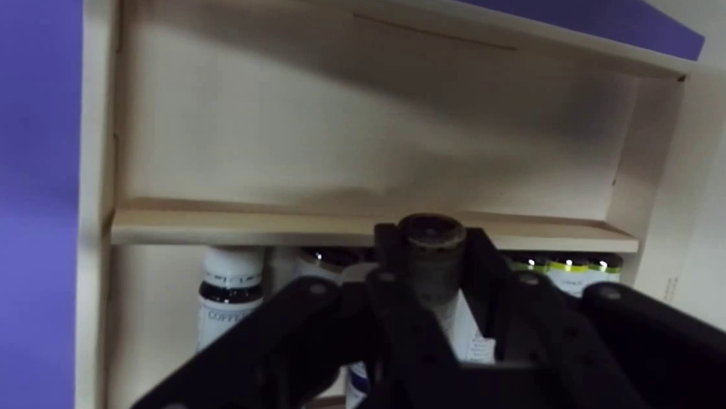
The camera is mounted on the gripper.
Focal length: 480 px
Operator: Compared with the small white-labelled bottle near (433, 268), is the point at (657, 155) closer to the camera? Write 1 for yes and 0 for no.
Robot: 0
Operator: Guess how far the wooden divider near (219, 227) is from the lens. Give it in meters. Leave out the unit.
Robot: 0.172
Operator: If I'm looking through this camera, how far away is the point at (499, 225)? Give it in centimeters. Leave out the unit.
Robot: 23.4
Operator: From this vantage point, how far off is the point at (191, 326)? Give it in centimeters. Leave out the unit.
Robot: 18.6
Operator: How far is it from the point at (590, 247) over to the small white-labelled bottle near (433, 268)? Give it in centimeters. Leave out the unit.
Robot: 12.2
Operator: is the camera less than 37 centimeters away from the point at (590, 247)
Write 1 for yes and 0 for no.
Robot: 1
